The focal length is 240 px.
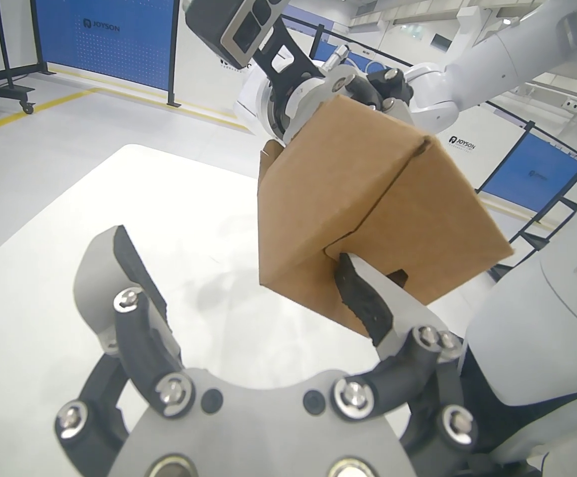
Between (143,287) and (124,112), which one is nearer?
(143,287)

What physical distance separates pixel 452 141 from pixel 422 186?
3.773 m

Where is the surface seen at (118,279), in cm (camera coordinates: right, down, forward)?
(-5.7, 1.4, 7.5)

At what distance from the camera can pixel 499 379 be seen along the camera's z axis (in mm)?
394

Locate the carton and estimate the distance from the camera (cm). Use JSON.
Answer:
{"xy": [359, 189], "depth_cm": 10.0}

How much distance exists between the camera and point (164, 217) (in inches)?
17.06

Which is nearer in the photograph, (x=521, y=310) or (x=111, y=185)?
(x=521, y=310)

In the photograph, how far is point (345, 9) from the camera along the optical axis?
15.275 feet

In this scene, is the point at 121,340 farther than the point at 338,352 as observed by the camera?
No

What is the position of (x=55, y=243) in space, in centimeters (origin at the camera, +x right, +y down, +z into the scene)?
(-34.2, 0.7, 31.0)

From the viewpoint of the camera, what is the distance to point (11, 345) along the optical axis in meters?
0.207

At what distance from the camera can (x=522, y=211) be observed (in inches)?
138.64

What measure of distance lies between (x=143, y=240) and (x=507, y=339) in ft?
2.002

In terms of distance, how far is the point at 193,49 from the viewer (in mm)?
2349

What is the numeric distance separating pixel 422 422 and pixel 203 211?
48.6cm

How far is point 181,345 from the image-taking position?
0.286 meters

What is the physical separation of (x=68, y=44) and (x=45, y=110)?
123.2cm

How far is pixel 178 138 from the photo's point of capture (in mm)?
2088
